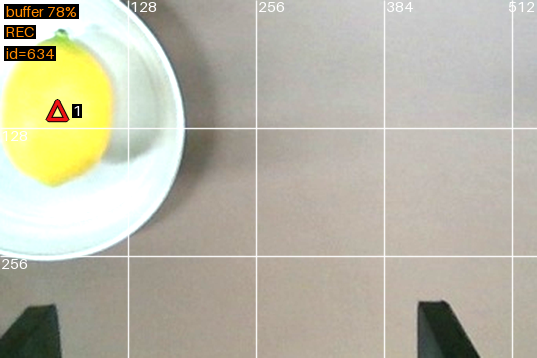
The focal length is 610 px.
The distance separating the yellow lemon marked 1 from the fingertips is 218 millimeters.
